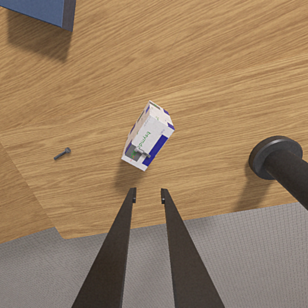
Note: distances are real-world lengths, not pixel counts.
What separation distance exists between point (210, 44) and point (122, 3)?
0.143 meters

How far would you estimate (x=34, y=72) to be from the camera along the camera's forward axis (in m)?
0.298

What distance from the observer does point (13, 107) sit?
0.322 metres

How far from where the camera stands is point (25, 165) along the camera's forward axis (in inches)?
14.71

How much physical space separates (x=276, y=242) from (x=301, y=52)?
5.025 feet

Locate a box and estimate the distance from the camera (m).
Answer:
(148,136), 0.245 m

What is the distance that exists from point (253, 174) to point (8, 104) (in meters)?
0.500

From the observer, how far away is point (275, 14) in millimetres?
277

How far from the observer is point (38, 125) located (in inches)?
13.21

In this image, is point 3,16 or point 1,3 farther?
point 3,16

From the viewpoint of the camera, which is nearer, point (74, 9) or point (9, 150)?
point (74, 9)

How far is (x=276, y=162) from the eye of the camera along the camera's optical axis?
33.0cm

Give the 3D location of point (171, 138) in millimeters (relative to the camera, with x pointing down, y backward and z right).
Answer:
(-30, -355, 33)

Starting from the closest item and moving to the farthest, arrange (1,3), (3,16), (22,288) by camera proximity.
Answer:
(1,3) < (3,16) < (22,288)

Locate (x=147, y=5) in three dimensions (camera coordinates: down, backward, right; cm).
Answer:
(-21.6, -26.5, -1.0)

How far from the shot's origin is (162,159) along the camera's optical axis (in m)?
0.375

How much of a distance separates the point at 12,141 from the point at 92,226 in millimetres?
266

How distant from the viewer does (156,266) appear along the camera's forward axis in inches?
59.77

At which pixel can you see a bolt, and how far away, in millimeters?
[141, 151], 249 millimeters
